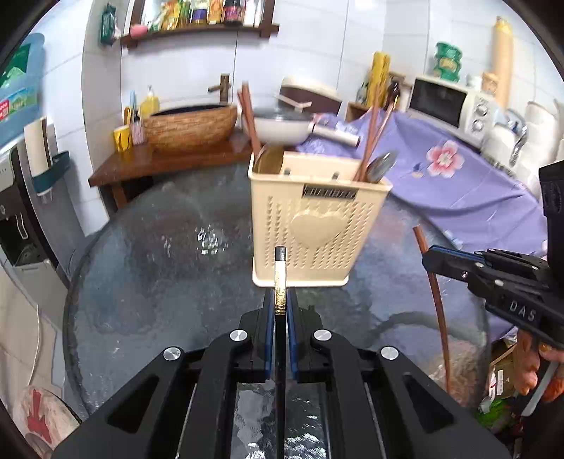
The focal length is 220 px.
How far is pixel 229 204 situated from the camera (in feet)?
1.440

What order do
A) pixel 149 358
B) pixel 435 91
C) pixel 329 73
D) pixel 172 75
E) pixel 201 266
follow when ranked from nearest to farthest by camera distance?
pixel 149 358, pixel 201 266, pixel 435 91, pixel 172 75, pixel 329 73

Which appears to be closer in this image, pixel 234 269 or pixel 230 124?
pixel 234 269

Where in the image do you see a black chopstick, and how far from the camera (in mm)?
[279,278], 121 mm

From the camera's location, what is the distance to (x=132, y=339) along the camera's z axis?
0.196 metres

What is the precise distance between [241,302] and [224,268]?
64 millimetres

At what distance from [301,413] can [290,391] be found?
2.8cm

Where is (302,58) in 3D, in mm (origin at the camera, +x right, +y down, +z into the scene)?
(115, -966, 869)

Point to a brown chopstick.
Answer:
(436,299)

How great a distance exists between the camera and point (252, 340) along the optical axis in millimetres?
80

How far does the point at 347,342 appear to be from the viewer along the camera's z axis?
73 millimetres

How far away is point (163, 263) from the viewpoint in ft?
0.976

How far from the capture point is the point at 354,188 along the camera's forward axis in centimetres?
19.4

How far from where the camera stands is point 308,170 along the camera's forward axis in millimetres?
251

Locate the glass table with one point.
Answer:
(159, 269)

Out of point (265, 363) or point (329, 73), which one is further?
point (329, 73)

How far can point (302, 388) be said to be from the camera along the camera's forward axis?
0.185 m

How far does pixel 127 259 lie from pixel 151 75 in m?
0.999

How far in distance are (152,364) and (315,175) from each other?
0.247 m

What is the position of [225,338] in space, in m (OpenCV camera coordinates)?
(-0.022, 0.039, 0.077)

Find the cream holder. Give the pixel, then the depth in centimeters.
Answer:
[317, 226], 22.1 centimeters
